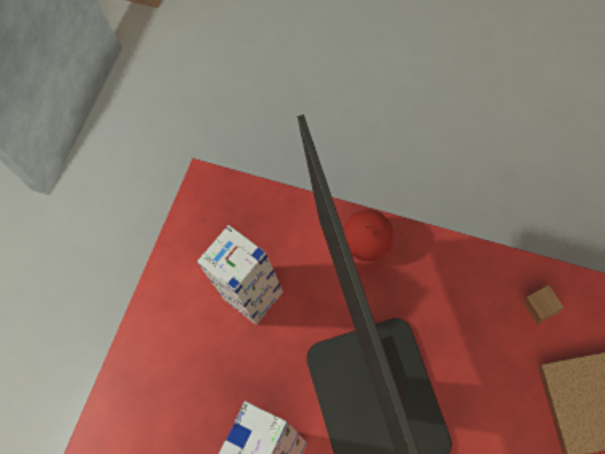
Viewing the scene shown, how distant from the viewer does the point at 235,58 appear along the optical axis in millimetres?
2495

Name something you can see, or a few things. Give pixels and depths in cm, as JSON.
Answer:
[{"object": "cube", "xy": [543, 305], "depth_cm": 115.7}, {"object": "monitor", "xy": [356, 395], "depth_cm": 116.7}]

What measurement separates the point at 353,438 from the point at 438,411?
0.132 metres

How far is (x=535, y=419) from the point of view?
3.736 ft

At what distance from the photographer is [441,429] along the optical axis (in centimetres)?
113.8

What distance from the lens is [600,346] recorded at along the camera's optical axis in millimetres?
1166

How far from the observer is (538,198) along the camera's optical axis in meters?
2.224

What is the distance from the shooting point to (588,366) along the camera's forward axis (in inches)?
44.38

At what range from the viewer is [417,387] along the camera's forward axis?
1.162 meters

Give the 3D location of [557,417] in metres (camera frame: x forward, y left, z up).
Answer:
(1.107, -0.366, -0.273)

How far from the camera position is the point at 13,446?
2.121 m

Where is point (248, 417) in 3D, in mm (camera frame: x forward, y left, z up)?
(915, 63, -223)
